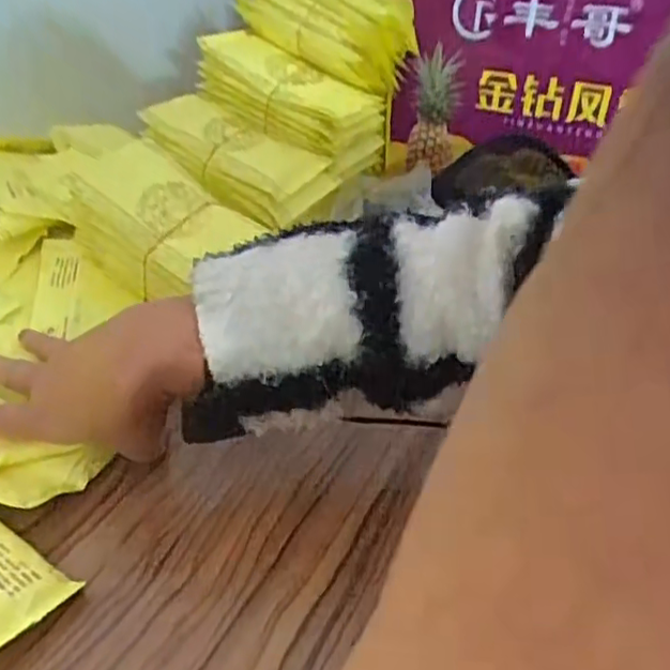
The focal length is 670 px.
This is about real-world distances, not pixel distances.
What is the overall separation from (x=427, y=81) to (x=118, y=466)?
0.493 m

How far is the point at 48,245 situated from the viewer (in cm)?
59.8

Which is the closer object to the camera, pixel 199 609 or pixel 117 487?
pixel 199 609

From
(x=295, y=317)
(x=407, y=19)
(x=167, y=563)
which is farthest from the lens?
(x=407, y=19)

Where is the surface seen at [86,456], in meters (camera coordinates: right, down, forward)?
(-0.158, 0.077, 0.426)

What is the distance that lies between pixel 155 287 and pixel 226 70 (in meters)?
0.247

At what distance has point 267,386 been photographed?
34.6 centimetres

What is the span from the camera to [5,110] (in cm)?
99.8

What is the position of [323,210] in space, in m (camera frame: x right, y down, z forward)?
(-0.011, -0.120, 0.645)

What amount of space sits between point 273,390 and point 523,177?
45.8 cm

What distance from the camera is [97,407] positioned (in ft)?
1.305

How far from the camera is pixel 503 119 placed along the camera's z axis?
2.300ft

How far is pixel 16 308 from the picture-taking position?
515 millimetres

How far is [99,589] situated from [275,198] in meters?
0.347

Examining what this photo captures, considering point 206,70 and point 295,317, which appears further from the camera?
point 206,70

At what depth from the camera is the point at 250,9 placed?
65.9cm

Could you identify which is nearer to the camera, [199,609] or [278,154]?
[199,609]

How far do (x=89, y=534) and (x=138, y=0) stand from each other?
2.376 ft

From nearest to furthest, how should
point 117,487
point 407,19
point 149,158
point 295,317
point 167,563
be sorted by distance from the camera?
point 295,317
point 167,563
point 117,487
point 149,158
point 407,19

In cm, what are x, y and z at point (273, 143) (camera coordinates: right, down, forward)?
(-5.8, -18.0, 63.4)

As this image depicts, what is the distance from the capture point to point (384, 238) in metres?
0.350

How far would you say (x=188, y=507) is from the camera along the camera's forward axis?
414 mm

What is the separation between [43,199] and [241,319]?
0.351 meters
